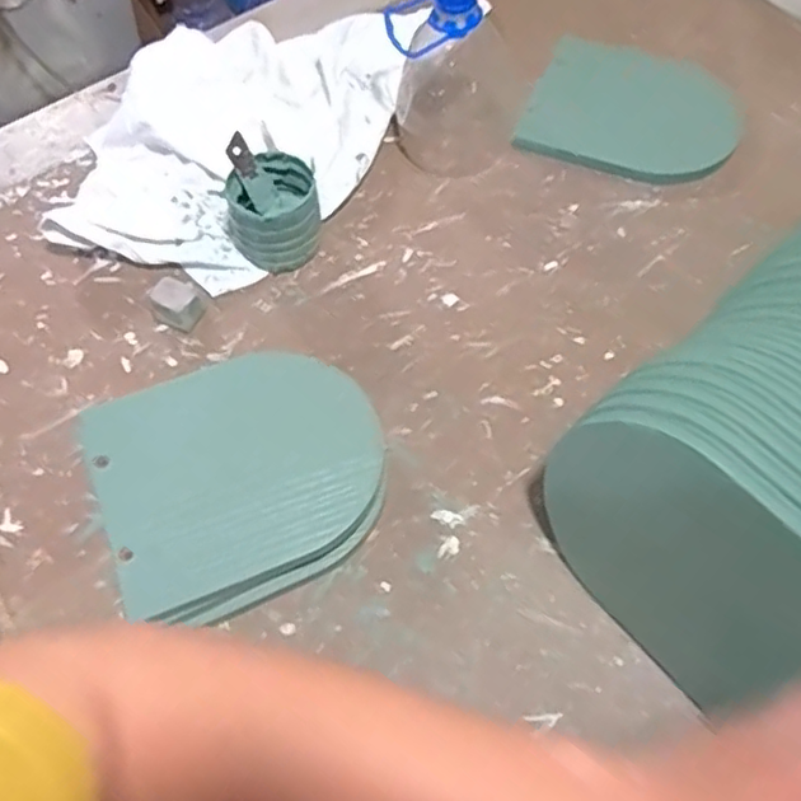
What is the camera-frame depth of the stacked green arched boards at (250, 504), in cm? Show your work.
Edges: (105, 530), (383, 436)
Physical size parallel to the image plane ≈ 18.5 cm
Apparent size = √((383 − 105)² + (530 − 436)²) = 293 px
Focal length ≈ 750 px
Distance from the camera = focal length × physical size ÷ apparent size = 750 × 18.5 ÷ 293 = 47.4 cm
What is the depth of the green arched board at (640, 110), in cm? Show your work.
Edges: (532, 88), (739, 140)
Physical size parallel to the image plane ≈ 18.4 cm
Apparent size = √((739 − 532)² + (140 − 88)²) = 213 px
Distance from the camera = focal length × physical size ÷ apparent size = 750 × 18.4 ÷ 213 = 64.8 cm
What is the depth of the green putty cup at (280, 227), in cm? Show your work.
Edges: (272, 151), (272, 273)
Physical size parallel to the image plane ≈ 9.1 cm
Apparent size = 273 − 151 = 122 px
Distance from the camera = focal length × physical size ÷ apparent size = 750 × 9.1 ÷ 122 = 55.9 cm
